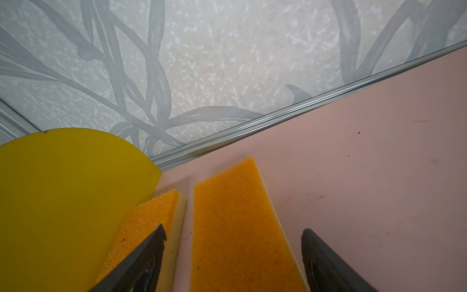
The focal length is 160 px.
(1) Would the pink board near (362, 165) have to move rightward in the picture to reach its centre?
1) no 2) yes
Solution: 1) no
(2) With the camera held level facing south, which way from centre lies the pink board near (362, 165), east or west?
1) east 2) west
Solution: 2) west
